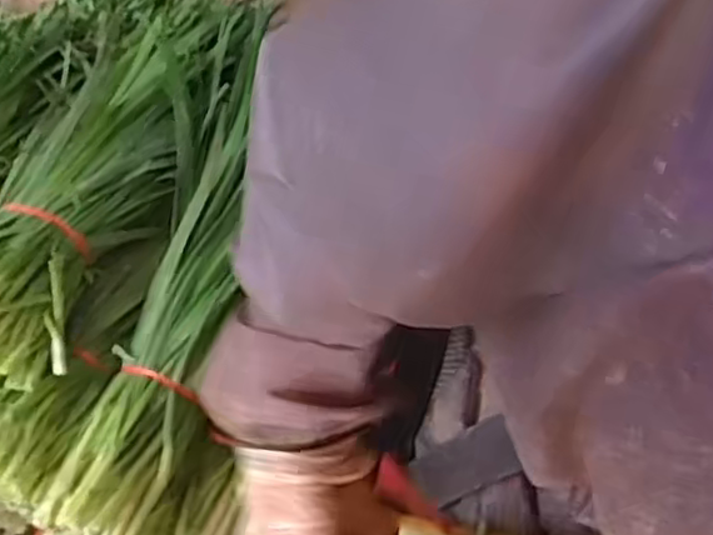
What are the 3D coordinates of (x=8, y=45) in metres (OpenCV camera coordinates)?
(-0.354, -0.226, 0.803)

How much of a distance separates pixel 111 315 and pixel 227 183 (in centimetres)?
14.5

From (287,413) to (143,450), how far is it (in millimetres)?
179

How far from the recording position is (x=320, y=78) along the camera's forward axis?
12.06 inches

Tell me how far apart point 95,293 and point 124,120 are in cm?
15.0

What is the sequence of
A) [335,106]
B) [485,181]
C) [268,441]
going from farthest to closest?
[268,441] > [335,106] > [485,181]

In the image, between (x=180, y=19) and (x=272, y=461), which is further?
(x=180, y=19)

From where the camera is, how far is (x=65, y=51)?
809 millimetres

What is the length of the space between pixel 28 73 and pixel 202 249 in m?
0.308

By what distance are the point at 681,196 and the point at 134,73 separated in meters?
0.610

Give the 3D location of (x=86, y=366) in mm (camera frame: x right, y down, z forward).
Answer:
(-210, 78, 625)

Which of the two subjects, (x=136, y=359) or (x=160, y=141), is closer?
(x=136, y=359)

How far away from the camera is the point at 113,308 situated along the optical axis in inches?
26.08

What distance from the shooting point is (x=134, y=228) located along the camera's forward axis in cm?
67.2

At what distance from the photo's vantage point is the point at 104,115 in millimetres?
692

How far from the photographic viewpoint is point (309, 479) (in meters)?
0.454

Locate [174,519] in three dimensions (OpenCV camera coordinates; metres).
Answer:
(-0.129, 0.178, 0.572)

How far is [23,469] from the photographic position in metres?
0.586

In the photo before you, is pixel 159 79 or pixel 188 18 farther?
pixel 188 18

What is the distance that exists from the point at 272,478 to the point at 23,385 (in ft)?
0.805

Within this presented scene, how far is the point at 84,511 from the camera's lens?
0.522 meters

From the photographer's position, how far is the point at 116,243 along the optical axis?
663mm

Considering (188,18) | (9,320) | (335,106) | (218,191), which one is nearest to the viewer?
(335,106)
